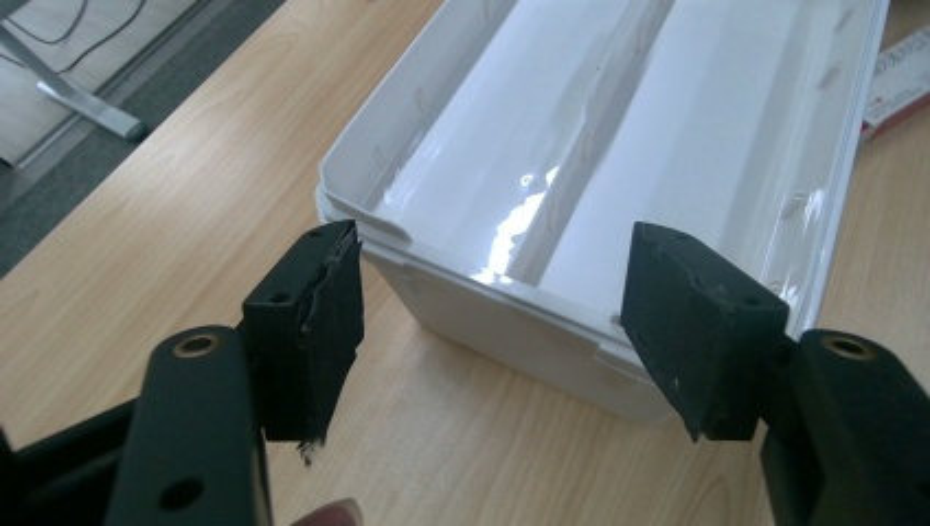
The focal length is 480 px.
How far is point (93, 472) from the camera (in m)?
0.065
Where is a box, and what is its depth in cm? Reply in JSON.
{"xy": [566, 119], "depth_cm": 21.6}
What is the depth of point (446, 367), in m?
0.286
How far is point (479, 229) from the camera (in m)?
0.194
